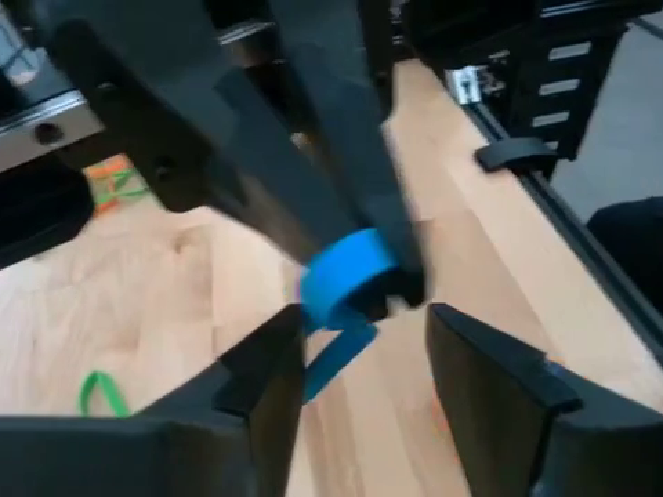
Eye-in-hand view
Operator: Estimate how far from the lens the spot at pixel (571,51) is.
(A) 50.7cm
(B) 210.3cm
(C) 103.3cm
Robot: (A)
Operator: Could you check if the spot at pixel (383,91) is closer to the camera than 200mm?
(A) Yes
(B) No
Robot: (A)
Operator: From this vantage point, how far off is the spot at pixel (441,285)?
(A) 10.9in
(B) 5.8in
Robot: (A)
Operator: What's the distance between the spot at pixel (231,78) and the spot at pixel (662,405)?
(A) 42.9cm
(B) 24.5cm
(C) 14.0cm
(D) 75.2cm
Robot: (B)
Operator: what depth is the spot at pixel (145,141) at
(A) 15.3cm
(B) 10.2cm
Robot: (B)
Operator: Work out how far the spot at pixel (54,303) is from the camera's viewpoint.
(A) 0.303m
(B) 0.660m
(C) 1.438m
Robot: (A)
